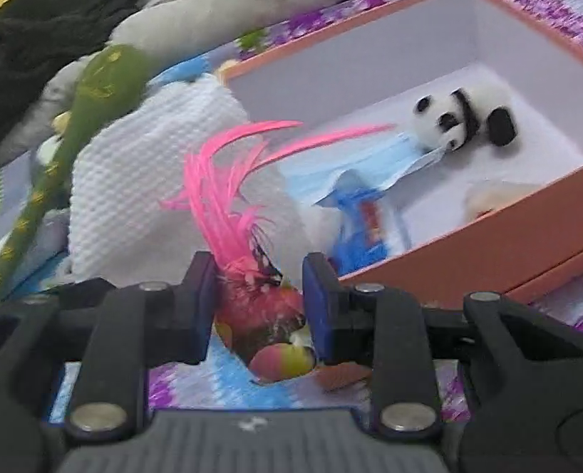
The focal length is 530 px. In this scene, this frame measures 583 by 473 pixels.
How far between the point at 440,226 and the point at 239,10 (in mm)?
512

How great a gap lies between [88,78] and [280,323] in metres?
0.56

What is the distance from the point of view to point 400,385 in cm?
7.0

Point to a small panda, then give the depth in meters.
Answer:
[457,119], 0.492 meters

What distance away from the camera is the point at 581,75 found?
400 mm

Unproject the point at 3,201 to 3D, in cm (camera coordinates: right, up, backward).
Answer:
(-43.6, 3.8, -72.2)

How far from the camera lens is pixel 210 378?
17.14 inches

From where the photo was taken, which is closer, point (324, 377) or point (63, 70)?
point (324, 377)

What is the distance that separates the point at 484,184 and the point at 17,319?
438 mm

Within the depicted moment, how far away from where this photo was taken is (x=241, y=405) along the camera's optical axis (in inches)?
16.01

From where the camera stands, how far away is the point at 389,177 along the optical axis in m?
0.53

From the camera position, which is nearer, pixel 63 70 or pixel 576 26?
pixel 576 26

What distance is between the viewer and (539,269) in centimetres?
36.3

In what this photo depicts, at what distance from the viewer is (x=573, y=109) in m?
0.44

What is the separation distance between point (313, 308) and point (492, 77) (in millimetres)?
560

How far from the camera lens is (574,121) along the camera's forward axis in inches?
17.72

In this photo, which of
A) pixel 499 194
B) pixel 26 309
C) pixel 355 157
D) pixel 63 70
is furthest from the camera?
pixel 63 70

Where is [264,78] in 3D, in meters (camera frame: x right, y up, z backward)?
(-0.029, 0.177, -0.575)

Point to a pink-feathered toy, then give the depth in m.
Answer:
(224,218), 0.153 m
